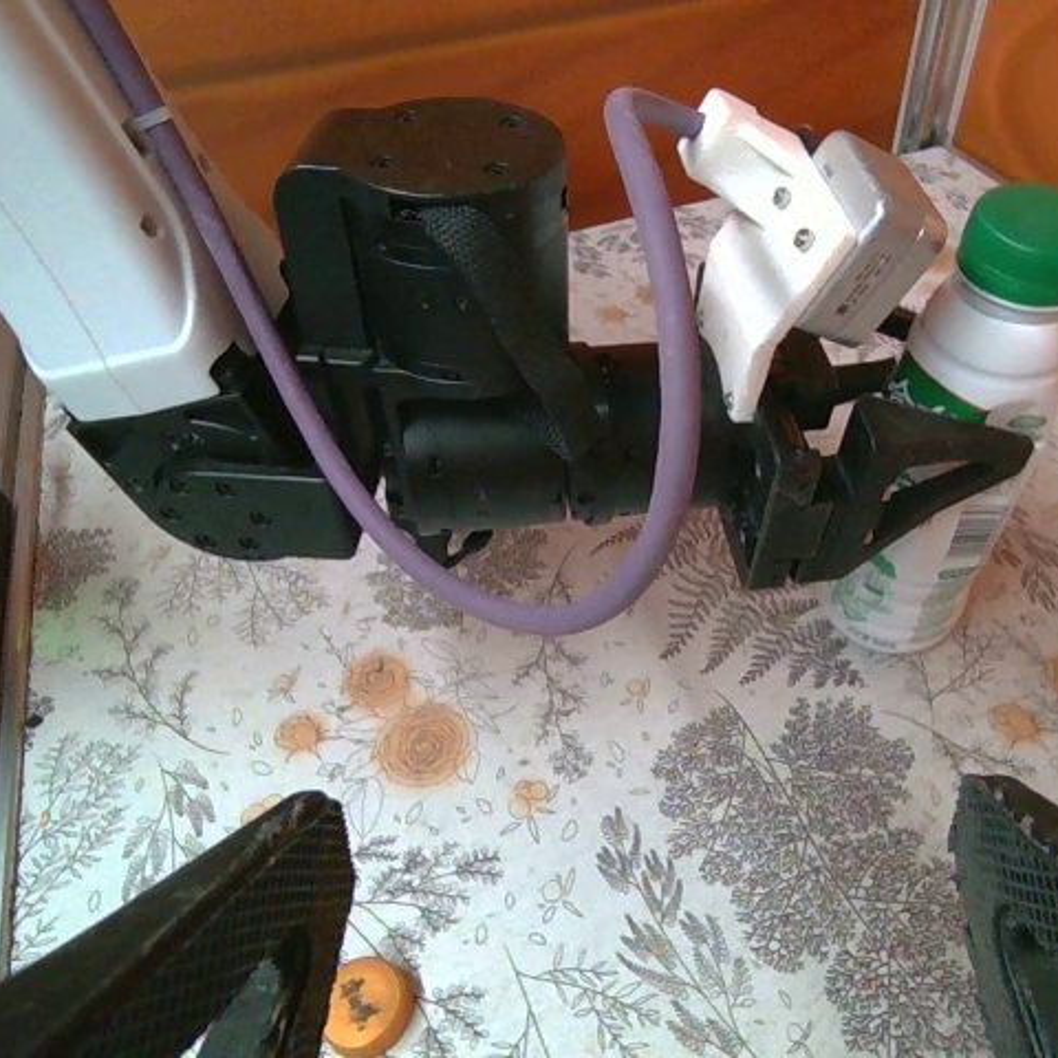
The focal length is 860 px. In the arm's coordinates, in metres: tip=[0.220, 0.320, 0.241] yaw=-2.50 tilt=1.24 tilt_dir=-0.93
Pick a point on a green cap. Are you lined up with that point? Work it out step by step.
Green cap: pixel (1037, 241)
Spot straight below the gripper: below the picture
Error right in the picture ≈ 0.115 m
Error up in the picture ≈ 0.190 m
Picture right, in the arm's axes = (cos(yaw), sin(yaw)) = (cos(-2.50), sin(-2.50)) = (-0.801, -0.598)
Picture up, in the arm's axes = (-sin(yaw), cos(yaw)) = (0.598, -0.801)
Move = error right · picture right + error up · picture up = 0.115 · (-0.801, -0.598) + 0.190 · (0.598, -0.801) = (0.022, -0.221) m
Target = tip + move = (0.220, 0.320) + (0.022, -0.221) = (0.242, 0.099) m
Distance to move = √(0.022² + (-0.221)²) = 0.222 m
Lined up (within 0.02 m)? 0.222 ≥ 0.02, so no
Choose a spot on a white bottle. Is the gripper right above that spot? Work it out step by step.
White bottle: pixel (988, 358)
Spot straight below the gripper: below the picture
Error right in the picture ≈ 0.108 m
Error up in the picture ≈ 0.185 m
Picture right, in the arm's axes = (cos(yaw), sin(yaw)) = (cos(-2.50), sin(-2.50)) = (-0.801, -0.598)
Picture up, in the arm's axes = (-sin(yaw), cos(yaw)) = (0.598, -0.801)
Move = error right · picture right + error up · picture up = 0.108 · (-0.801, -0.598) + 0.185 · (0.598, -0.801) = (0.024, -0.213) m
Target = tip + move = (0.220, 0.320) + (0.024, -0.213) = (0.244, 0.107) m
Distance to move = √(0.024² + (-0.213)²) = 0.214 m
Lined up (within 0.02 m)? 0.214 ≥ 0.02, so no
